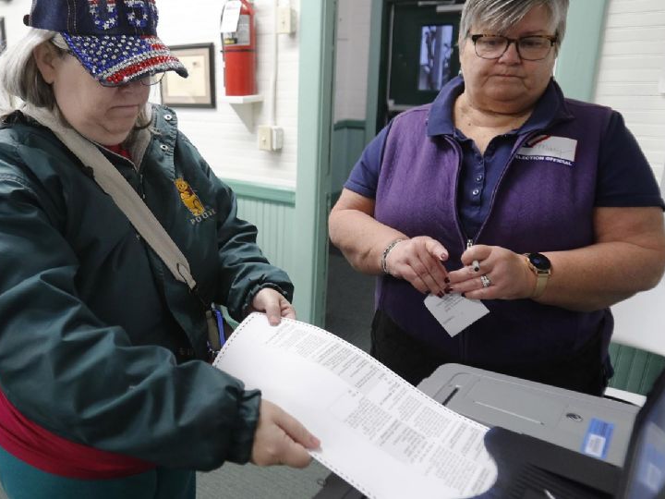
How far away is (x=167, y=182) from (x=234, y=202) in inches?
10.2

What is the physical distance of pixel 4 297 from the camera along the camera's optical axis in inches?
28.6

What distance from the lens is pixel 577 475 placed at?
66 centimetres

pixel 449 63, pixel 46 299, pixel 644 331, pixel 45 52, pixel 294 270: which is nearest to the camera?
pixel 46 299

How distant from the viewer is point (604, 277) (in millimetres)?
1015

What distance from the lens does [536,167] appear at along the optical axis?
1086mm

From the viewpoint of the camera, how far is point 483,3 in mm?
1077

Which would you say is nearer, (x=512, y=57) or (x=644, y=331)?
(x=512, y=57)

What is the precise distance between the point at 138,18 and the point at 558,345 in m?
1.07

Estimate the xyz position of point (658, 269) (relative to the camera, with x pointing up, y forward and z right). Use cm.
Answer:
(-4, 107, 71)

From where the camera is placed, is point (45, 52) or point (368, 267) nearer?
point (45, 52)

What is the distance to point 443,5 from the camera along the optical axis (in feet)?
15.6

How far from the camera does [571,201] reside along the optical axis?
3.45ft

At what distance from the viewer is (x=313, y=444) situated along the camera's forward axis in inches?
28.5

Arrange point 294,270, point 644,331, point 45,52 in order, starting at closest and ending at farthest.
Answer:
point 45,52 → point 644,331 → point 294,270

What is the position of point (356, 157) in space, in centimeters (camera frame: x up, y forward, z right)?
(101, 553, 27)

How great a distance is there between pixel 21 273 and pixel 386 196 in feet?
2.57

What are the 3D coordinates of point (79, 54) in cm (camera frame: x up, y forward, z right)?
(32, 87, -42)

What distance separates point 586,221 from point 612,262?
0.34ft

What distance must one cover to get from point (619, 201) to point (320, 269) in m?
1.98

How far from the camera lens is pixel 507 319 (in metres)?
1.12

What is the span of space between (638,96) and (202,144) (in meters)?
2.34
